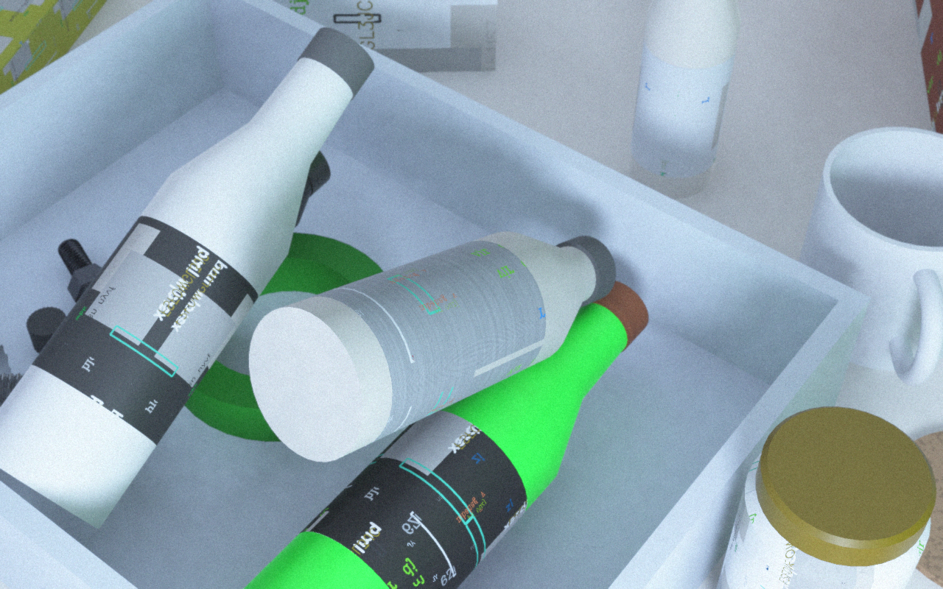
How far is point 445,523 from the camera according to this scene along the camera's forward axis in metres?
0.520

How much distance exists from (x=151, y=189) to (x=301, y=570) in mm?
297

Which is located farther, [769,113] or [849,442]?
[769,113]

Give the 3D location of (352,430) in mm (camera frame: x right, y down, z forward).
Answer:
(-41, 47, 468)

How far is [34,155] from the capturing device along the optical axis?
0.689m

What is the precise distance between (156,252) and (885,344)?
0.337 meters

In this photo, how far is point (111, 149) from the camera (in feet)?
2.403

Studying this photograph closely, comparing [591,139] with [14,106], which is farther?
[591,139]

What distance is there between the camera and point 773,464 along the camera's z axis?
46.6 cm

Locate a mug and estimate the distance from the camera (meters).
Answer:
(875, 264), 0.603 meters

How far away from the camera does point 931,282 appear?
0.588m

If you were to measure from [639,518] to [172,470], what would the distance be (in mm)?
207

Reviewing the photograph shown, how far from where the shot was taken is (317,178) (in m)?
0.652

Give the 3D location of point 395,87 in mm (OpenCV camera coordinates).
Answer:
(-38, -105, 682)

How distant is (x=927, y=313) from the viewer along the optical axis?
58.2 centimetres

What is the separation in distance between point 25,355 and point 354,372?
0.829 ft

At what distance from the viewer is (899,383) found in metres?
0.642

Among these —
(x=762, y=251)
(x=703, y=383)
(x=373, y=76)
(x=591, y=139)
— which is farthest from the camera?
(x=591, y=139)
